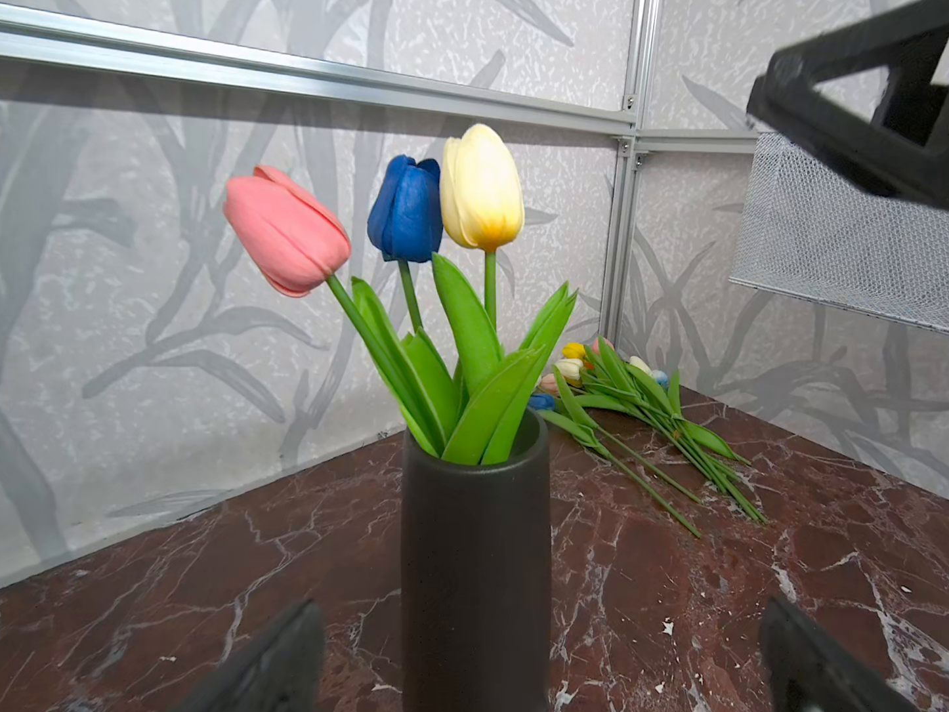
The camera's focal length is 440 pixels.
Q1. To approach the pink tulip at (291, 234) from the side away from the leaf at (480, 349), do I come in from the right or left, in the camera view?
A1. left

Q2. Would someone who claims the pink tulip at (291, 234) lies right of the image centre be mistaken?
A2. yes

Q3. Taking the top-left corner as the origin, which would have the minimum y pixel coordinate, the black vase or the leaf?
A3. the leaf

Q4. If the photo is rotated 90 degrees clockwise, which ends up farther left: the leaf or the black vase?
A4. the black vase

